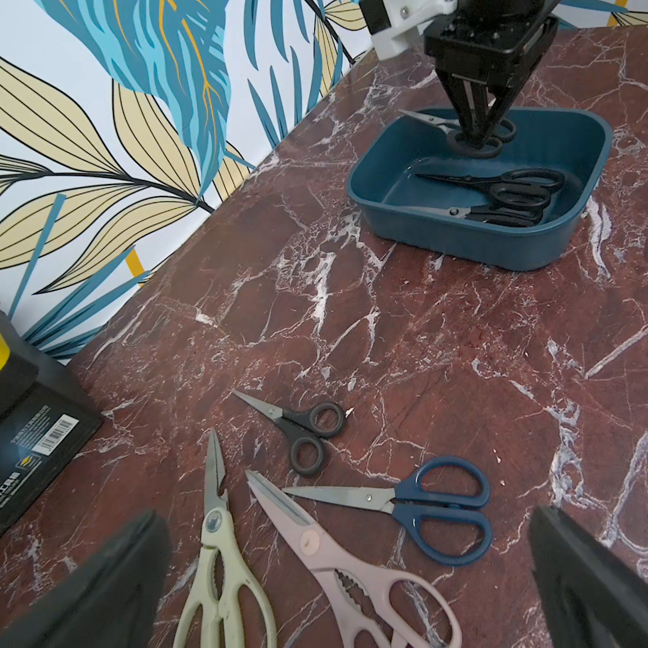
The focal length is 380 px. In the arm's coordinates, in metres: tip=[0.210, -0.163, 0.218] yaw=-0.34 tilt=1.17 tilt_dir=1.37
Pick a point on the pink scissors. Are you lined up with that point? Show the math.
Pink scissors: at (316, 548)
Spot straight below the gripper: (446, 592)
Error right in the image ≈ -0.091 m
Error up in the image ≈ 0.027 m
Image right, in the arm's axes = (cos(yaw), sin(yaw)) = (cos(-0.34), sin(-0.34)) = (0.943, -0.333)
Image up, in the arm's axes = (-sin(yaw), cos(yaw)) = (0.333, 0.943)
Move = error right · image right + error up · image up = -0.091 · (0.943, -0.333) + 0.027 · (0.333, 0.943) = (-0.077, 0.056) m
New position = tip + move = (0.210, -0.163) + (-0.077, 0.056) = (0.133, -0.107) m
Distance to move = √((-0.077)² + 0.056²) = 0.095 m
Lined up (within 0.02 m)? 0.095 ≥ 0.02, so no
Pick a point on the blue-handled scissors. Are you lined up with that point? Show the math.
Blue-handled scissors: at (410, 503)
Spot straight below the gripper: (446, 592)
Error right in the image ≈ -0.018 m
Error up in the image ≈ 0.053 m
Image right, in the arm's axes = (cos(yaw), sin(yaw)) = (cos(-0.34), sin(-0.34)) = (0.943, -0.333)
Image up, in the arm's axes = (-sin(yaw), cos(yaw)) = (0.333, 0.943)
Move = error right · image right + error up · image up = -0.018 · (0.943, -0.333) + 0.053 · (0.333, 0.943) = (0.001, 0.056) m
New position = tip + move = (0.210, -0.163) + (0.001, 0.056) = (0.211, -0.107) m
Distance to move = √(0.001² + 0.056²) = 0.056 m
Lined up (within 0.02 m)? 0.056 ≥ 0.02, so no
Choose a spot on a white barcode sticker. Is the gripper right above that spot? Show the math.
White barcode sticker: at (65, 424)
Spot straight below the gripper: (446, 592)
Error right in the image ≈ -0.375 m
Error up in the image ≈ 0.143 m
Image right, in the arm's axes = (cos(yaw), sin(yaw)) = (cos(-0.34), sin(-0.34)) = (0.943, -0.333)
Image up, in the arm's axes = (-sin(yaw), cos(yaw)) = (0.333, 0.943)
Move = error right · image right + error up · image up = -0.375 · (0.943, -0.333) + 0.143 · (0.333, 0.943) = (-0.306, 0.260) m
New position = tip + move = (0.210, -0.163) + (-0.306, 0.260) = (-0.096, 0.097) m
Distance to move = √((-0.306)² + 0.260²) = 0.402 m
Lined up (within 0.02 m)? 0.402 ≥ 0.02, so no
